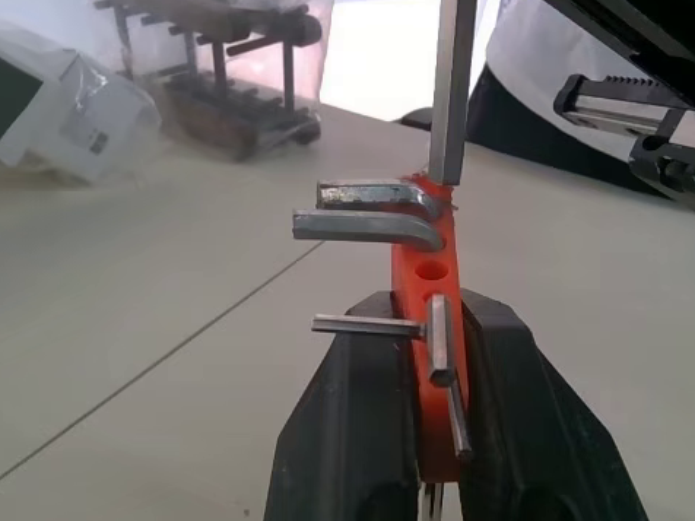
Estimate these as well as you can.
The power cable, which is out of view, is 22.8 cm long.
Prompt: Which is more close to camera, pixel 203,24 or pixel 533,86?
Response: Pixel 203,24 is the nearer one.

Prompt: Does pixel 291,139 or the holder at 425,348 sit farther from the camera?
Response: Looks like pixel 291,139.

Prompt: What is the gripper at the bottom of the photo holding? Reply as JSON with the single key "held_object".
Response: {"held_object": "hex key holder with hex keys"}

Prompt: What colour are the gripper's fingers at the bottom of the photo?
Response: The gripper's fingers are black.

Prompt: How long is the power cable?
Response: The power cable is 22.8 cm long.

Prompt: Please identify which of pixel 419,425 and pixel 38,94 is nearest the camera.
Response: Pixel 419,425 is nearer the lens.

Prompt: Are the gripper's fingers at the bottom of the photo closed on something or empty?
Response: They are closed on an object.

